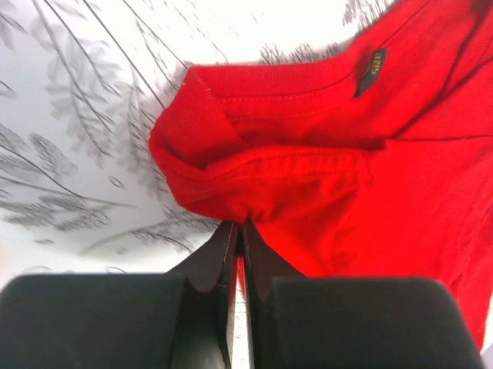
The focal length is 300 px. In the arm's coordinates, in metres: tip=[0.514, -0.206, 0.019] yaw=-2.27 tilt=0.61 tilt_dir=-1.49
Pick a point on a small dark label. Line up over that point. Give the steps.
Small dark label: at (377, 59)
Spot straight below the gripper: (237, 223)
Gap right in the image: about 0.068 m
Gap up in the image: about 0.074 m
Image right, in the arm's axes = (cos(yaw), sin(yaw)) = (cos(-2.27), sin(-2.27)) = (-0.644, -0.765)
Image up, in the arm's axes = (-sin(yaw), cos(yaw)) = (0.765, -0.644)
Move = gap right * image right + gap up * image up = 0.068 * (-0.644, -0.765) + 0.074 * (0.765, -0.644) = (0.013, -0.100) m
New position = tip + move = (0.514, -0.206) + (0.013, -0.100) = (0.527, -0.306) m
Length of the move = sqrt(0.013^2 + (-0.100)^2) = 0.101 m
Lined up to begin with (within 0.02 m)? 0.101 >= 0.02, so no
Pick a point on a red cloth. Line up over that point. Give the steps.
Red cloth: at (370, 184)
Spot straight below the gripper: (237, 223)
Gap right in the image: about 0.079 m
Gap up in the image: about 0.008 m
Image right, in the arm's axes = (cos(yaw), sin(yaw)) = (cos(-2.27), sin(-2.27)) = (-0.644, -0.765)
Image up, in the arm's axes = (-sin(yaw), cos(yaw)) = (0.765, -0.644)
Move = gap right * image right + gap up * image up = 0.079 * (-0.644, -0.765) + 0.008 * (0.765, -0.644) = (-0.045, -0.066) m
New position = tip + move = (0.514, -0.206) + (-0.045, -0.066) = (0.469, -0.272) m
Length of the move = sqrt((-0.045)^2 + (-0.066)^2) = 0.080 m
Lined up to begin with (within 0.02 m)? 0.080 >= 0.02, so no
